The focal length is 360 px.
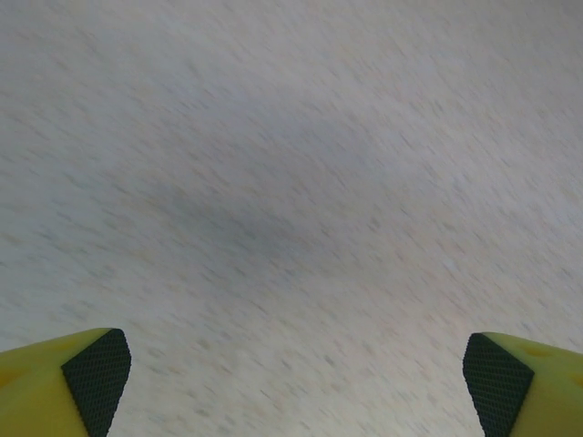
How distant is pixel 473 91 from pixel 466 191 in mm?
115

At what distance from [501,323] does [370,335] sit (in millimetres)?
105

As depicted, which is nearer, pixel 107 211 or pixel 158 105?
pixel 107 211

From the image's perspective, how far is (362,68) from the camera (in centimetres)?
32.4

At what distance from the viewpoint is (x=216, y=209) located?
0.25 m

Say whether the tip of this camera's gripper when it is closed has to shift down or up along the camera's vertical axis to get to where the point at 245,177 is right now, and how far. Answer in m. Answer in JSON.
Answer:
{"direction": "up", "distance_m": 0.064}

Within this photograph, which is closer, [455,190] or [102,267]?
[102,267]

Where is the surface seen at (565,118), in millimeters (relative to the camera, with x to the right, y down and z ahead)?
(277, -101, 355)

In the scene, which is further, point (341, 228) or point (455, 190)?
point (455, 190)

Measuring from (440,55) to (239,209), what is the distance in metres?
0.26

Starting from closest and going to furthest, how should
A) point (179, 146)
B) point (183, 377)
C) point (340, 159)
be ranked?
point (183, 377)
point (179, 146)
point (340, 159)

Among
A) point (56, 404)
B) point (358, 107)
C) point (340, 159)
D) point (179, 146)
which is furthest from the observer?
point (358, 107)

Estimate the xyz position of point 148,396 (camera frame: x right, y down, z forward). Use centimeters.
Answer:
(-8.2, 10.2, 20.0)

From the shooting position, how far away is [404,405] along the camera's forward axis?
8.88 inches

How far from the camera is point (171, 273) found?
0.23 meters

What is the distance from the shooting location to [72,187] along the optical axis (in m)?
0.23

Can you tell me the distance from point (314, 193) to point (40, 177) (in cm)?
18.8

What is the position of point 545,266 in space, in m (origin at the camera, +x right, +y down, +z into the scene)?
(0.207, 0.039, 0.286)

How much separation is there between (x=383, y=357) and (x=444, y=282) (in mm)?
75

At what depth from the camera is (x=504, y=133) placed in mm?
331

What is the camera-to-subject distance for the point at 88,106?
25.8 cm

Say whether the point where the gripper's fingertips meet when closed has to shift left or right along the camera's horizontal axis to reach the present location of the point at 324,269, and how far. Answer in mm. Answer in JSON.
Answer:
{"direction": "right", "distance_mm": 22}

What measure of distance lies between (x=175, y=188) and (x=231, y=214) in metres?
0.04

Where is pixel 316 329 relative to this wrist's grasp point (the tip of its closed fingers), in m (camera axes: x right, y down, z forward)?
(0.015, 0.039, 0.139)

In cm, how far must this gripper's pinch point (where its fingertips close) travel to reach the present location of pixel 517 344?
5.2

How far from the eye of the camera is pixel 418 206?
0.928ft

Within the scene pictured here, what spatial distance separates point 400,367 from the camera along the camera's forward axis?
0.23m
